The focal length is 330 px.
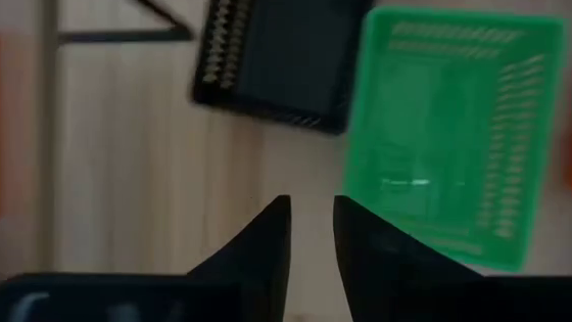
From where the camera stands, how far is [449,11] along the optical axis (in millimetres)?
191

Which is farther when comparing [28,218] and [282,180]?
[28,218]

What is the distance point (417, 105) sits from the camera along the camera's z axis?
0.255 metres

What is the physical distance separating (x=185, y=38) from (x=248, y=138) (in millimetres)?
106

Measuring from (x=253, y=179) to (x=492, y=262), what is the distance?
17.9cm

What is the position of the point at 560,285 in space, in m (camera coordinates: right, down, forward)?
(0.029, 0.013, 0.035)

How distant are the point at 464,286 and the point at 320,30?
25.0cm

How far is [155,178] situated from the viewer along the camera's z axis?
0.296 m

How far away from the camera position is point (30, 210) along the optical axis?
0.319 m

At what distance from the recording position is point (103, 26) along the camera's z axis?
302 mm

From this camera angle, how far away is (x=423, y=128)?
255mm

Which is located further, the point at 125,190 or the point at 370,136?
the point at 125,190

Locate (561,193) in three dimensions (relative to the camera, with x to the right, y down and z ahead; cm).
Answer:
(20.2, 2.4, 24.0)

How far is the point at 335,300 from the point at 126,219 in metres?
0.199

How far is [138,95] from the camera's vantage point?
29.8 centimetres

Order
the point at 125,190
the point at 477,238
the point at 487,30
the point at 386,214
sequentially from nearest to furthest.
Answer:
the point at 487,30 → the point at 477,238 → the point at 386,214 → the point at 125,190

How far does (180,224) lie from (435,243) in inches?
8.15

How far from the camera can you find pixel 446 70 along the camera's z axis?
249 millimetres

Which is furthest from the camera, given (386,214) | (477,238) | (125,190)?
(125,190)

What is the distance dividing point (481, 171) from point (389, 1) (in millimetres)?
149

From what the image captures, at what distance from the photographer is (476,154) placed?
0.249 metres

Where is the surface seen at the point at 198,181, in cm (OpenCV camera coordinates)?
(-7.6, 1.8, 28.9)

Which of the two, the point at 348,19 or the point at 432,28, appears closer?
the point at 432,28
